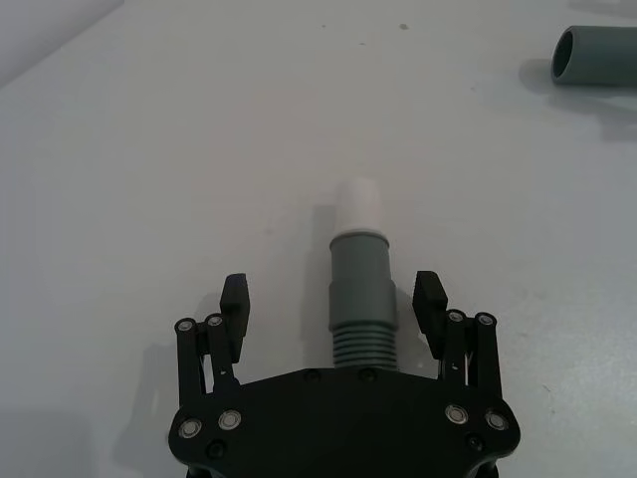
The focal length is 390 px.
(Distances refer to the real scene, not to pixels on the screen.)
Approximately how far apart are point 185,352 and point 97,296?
2.73 inches

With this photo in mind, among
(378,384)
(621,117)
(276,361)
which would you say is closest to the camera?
(378,384)

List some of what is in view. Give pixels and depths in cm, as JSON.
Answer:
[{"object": "grey cuff", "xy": [359, 274], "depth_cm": 15.3}]

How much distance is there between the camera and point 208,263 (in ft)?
0.60

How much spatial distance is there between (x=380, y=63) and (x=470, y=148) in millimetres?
81

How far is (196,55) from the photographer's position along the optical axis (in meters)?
0.26

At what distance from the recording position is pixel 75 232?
0.19m

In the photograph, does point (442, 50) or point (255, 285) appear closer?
point (255, 285)

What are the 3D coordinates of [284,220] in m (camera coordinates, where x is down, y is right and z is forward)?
(-0.010, -0.016, 0.191)

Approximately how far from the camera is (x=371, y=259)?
0.481 feet

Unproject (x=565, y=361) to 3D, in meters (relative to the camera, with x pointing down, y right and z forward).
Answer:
(0.049, 0.100, 0.156)

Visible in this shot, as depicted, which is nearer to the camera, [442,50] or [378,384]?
[378,384]

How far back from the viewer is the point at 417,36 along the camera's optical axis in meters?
0.25

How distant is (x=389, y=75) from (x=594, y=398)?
0.19 metres

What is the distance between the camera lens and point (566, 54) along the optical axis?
0.746ft

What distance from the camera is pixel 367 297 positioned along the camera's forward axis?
0.498 feet

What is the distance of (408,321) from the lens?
6.45 inches
